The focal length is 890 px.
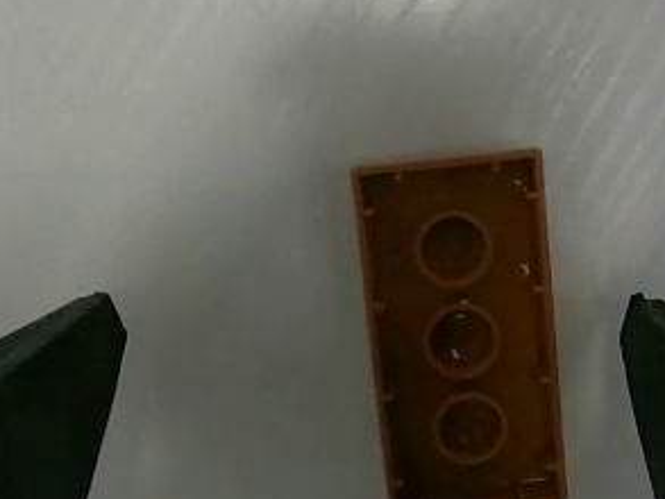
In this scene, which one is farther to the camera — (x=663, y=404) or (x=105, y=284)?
(x=105, y=284)

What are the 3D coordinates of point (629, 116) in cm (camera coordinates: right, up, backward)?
(5.2, 2.3, -15.2)

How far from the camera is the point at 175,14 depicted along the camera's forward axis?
15.3 centimetres

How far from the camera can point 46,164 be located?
0.159 m

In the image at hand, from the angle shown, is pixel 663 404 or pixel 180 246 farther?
pixel 180 246

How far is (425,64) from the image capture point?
0.498 ft

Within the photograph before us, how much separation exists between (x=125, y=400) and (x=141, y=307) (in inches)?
0.71

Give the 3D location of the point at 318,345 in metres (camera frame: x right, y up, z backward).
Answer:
(-0.002, -0.017, -0.163)

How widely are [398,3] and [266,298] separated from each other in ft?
0.187

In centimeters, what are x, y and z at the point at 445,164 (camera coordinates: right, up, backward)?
(1.8, 1.4, -14.3)

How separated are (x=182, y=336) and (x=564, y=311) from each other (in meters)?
0.069

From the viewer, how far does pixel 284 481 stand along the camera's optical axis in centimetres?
16.9

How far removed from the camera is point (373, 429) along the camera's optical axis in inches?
6.53

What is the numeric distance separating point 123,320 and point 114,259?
0.011m

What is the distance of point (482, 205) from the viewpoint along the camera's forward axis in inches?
5.85

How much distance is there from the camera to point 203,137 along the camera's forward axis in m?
0.157

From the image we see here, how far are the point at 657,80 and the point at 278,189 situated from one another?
0.069 m

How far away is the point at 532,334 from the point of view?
154mm

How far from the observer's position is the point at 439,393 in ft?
0.515
